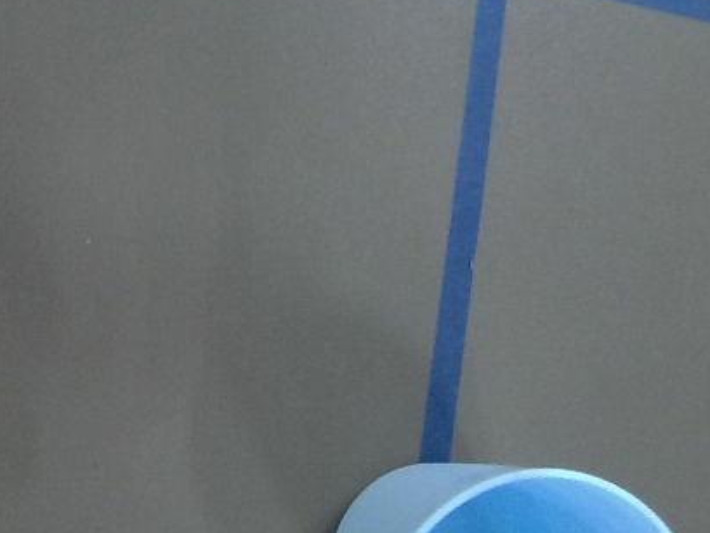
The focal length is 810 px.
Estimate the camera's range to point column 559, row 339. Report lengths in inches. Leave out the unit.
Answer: 10.4
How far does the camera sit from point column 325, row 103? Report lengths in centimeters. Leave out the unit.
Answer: 25.2
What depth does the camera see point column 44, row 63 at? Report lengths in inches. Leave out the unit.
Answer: 9.3
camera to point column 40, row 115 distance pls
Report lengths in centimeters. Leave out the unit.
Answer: 23.4
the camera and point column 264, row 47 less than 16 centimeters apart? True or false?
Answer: False.
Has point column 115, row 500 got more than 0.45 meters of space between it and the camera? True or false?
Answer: False.
